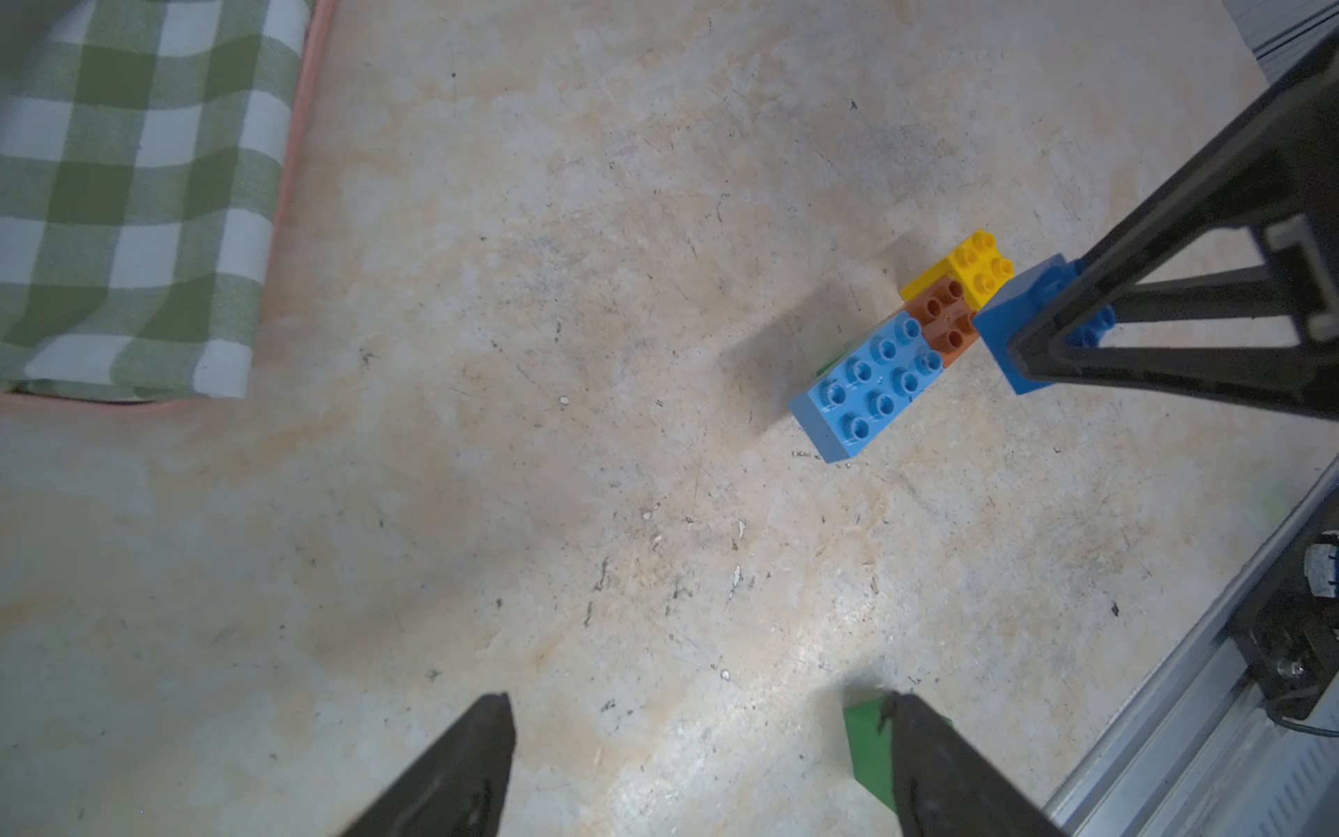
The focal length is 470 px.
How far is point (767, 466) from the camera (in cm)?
23.7
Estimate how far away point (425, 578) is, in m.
0.191
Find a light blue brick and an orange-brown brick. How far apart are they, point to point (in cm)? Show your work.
Light blue brick: pixel (881, 376), depth: about 19.5 cm
Orange-brown brick: pixel (941, 309), depth: about 20.4 cm
Offset in the image plane: about 4.2 cm
Depth offset = 20.4 - 19.5 = 0.9 cm
Total distance = sqrt(offset in the image plane^2 + depth offset^2) = sqrt(4.2^2 + 0.9^2) = 4.3 cm
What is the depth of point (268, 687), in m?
0.173
